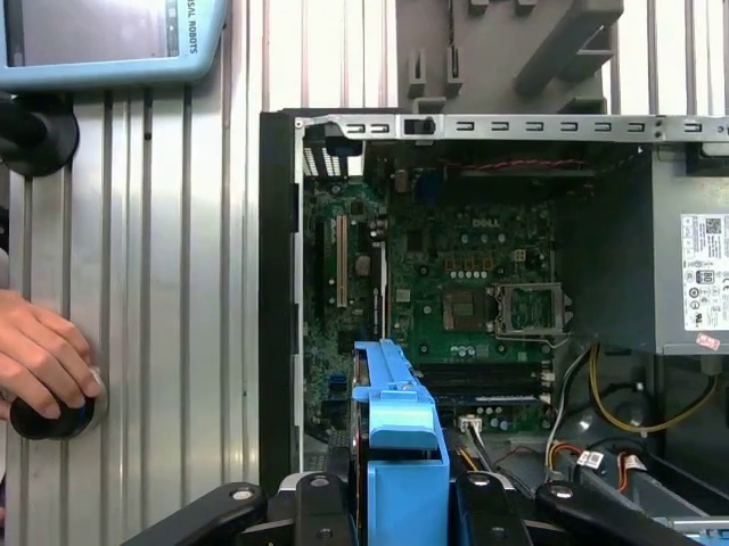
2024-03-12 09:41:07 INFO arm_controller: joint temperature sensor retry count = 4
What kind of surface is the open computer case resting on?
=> A grooved silver metal table
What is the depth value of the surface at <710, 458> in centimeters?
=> 37.2 centimeters
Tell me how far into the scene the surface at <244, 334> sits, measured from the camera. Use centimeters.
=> 45.0 centimeters
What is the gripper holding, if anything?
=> The gripper appears to be holding a blue plastic part.
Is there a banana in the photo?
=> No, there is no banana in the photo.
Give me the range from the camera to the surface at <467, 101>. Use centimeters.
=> 45.2 centimeters
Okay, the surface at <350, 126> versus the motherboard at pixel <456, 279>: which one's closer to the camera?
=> The surface at <350, 126>
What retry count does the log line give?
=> 4 retries
